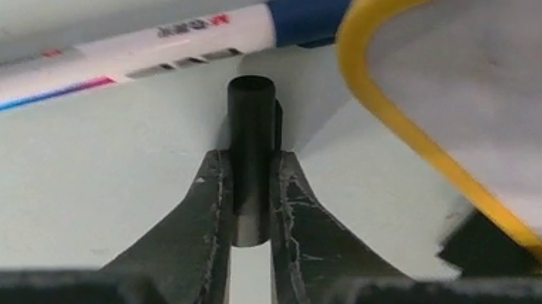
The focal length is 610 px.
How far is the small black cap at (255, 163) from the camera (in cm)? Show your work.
Actual span ≈ 4.1 cm
Edge pixels: (255, 75), (255, 245)
Span in pixels = 245 − 75 = 170 px
Depth = focal length × actual span / span in pixels = 610 × 4.1 / 170 = 14.7 cm
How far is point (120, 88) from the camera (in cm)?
13.9
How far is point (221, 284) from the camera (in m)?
0.07
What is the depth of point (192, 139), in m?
0.15
